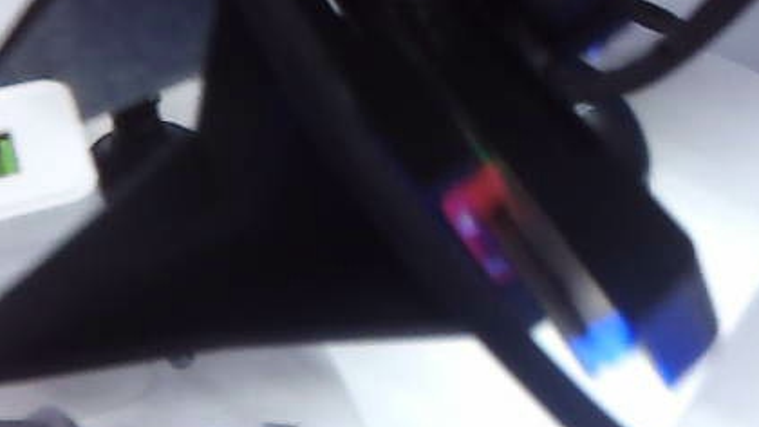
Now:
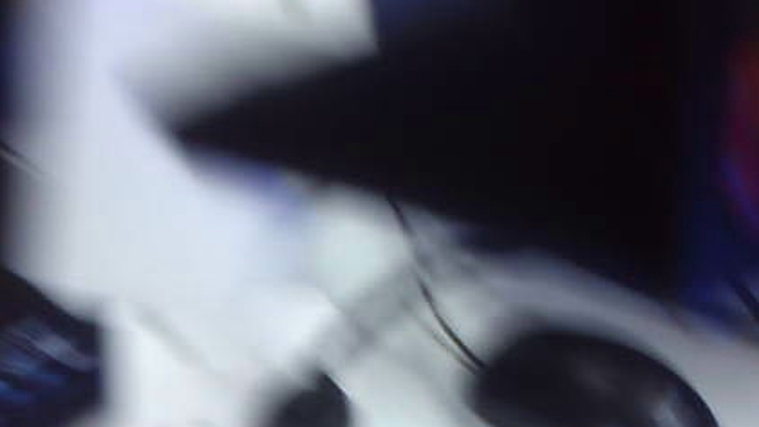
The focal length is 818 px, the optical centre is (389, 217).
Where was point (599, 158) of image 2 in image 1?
moved
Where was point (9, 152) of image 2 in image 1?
out of view
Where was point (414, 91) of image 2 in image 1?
moved
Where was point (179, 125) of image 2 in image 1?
moved
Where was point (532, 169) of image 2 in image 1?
moved
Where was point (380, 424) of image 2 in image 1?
hidden
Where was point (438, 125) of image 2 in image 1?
moved
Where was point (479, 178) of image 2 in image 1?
moved
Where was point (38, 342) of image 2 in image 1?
out of view
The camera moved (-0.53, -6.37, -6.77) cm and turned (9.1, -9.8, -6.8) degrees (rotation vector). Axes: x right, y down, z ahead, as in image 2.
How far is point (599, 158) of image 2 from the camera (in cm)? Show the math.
Match in image 1: it moved, so can't triangulate
Depth ~ 11.4 cm
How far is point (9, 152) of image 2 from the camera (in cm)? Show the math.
Match in image 1: out of view, so can't triangulate
Depth ~ 45.4 cm
